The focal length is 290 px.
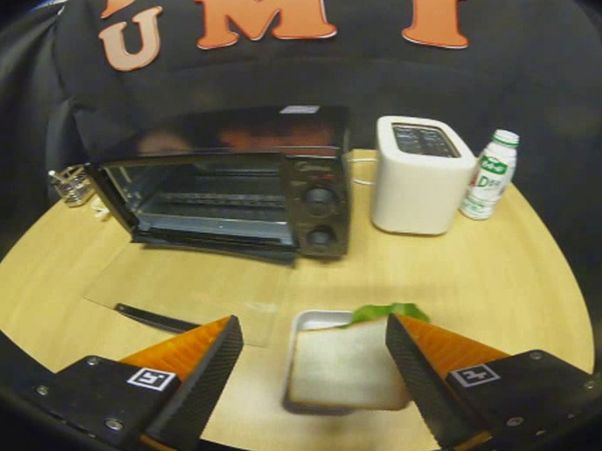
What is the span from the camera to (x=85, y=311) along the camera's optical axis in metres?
0.352

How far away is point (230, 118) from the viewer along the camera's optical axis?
393 millimetres

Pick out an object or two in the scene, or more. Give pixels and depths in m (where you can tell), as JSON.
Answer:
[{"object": "sandwich", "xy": [342, 373]}, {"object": "white pop-up toaster", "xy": [418, 177], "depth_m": 0.329}, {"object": "black toaster oven", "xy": [237, 181]}, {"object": "small metal tray", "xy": [307, 325]}, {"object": "small white bottle", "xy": [490, 175], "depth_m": 0.362}]

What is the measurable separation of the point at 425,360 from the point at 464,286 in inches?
11.34

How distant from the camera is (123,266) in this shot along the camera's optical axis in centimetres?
42.8

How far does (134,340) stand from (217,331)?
0.943 feet

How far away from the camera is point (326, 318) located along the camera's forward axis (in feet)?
0.998

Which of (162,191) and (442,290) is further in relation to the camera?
(162,191)

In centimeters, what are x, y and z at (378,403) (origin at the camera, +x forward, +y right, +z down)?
(15.1, 5.0, 13.7)

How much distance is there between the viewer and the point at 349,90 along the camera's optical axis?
62.1cm

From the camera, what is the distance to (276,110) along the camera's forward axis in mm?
410

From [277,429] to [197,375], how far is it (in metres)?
0.225

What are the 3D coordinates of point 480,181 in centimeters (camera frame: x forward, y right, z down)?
(37.9, 28.0, -7.8)

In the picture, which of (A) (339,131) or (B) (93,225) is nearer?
(A) (339,131)

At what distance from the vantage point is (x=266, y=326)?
1.041 feet

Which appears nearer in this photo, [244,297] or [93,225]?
[244,297]

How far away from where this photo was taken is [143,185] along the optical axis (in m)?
0.431

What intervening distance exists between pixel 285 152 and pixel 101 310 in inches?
15.36
